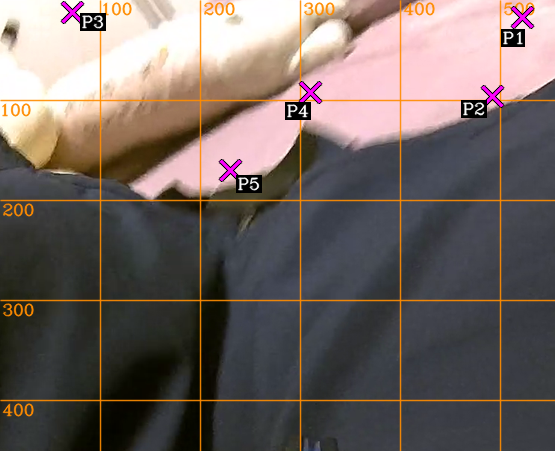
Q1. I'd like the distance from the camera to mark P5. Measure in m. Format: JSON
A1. {"result_m": 0.599}

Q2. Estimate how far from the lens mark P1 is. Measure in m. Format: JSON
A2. {"result_m": 0.499}

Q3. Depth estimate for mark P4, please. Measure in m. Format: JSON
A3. {"result_m": 0.659}

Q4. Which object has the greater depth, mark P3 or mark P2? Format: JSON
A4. {"result": "mark P3"}

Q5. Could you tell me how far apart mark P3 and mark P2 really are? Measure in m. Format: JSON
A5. {"result_m": 2.083}

